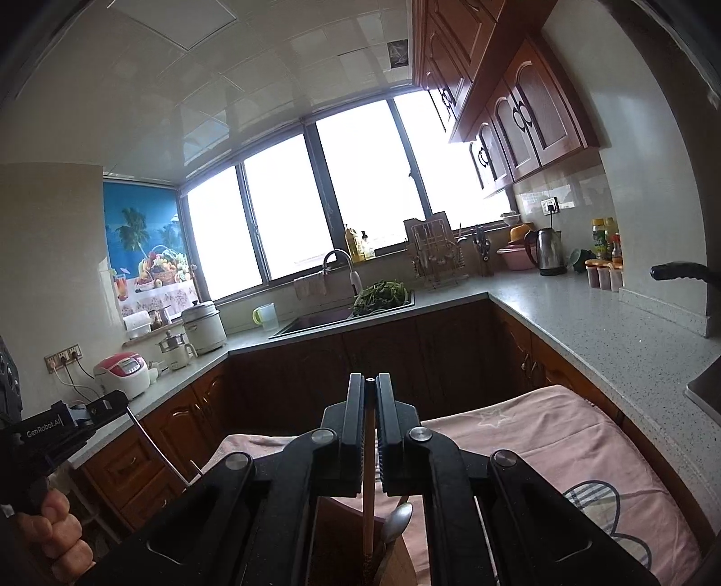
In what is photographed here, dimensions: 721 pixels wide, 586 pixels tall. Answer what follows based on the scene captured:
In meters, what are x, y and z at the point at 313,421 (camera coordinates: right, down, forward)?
(-0.294, 0.621, 1.437)

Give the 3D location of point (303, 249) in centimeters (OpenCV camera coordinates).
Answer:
(-47.4, -45.4, 202.4)

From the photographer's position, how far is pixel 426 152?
5.700 ft

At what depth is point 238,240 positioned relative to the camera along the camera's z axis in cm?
208.0

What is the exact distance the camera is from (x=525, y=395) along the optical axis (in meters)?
0.464

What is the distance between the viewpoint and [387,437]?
7.6 centimetres

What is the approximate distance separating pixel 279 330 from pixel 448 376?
0.988 meters

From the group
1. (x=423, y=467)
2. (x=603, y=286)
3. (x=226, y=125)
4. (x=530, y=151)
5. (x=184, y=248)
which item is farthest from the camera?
(x=184, y=248)

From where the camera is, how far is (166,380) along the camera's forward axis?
3.663 feet

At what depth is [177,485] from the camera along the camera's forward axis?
0.810 metres

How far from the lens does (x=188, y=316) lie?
1.473 metres

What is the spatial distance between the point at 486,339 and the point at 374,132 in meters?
1.629

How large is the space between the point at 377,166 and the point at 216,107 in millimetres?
1205

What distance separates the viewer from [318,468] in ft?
0.227

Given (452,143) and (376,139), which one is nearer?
(452,143)

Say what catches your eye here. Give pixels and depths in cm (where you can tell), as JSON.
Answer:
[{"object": "chopstick", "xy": [368, 504]}, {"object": "holder", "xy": [342, 541], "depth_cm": 17.8}]

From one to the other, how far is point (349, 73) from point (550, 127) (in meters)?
1.350

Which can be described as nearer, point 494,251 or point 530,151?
point 530,151
